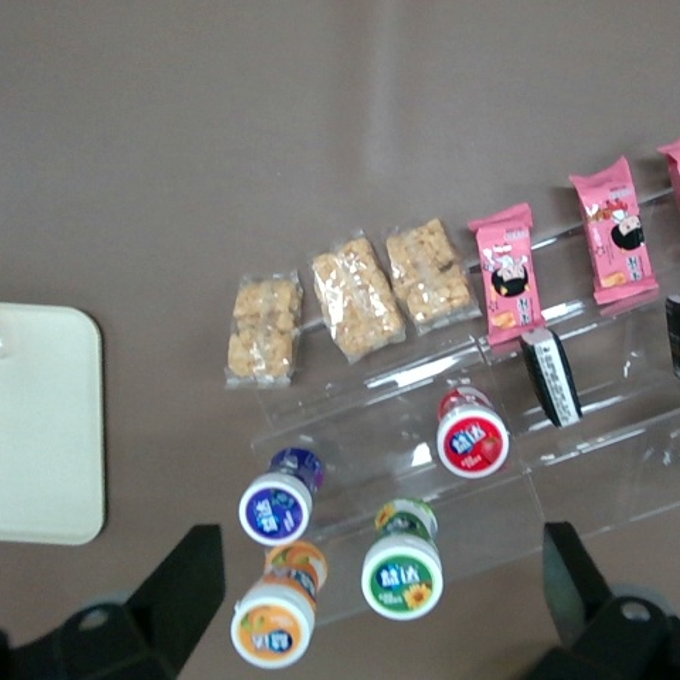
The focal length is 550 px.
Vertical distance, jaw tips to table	16.8 inches.
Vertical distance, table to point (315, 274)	0.8 inches.
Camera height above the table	22.5 inches.
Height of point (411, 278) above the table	1.4 inches.
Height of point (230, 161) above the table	0.0 inches.
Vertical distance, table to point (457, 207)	0.0 inches.
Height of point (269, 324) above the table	1.5 inches.
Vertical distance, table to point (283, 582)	8.3 inches.
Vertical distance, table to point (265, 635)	9.1 inches.
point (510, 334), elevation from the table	2.1 inches.
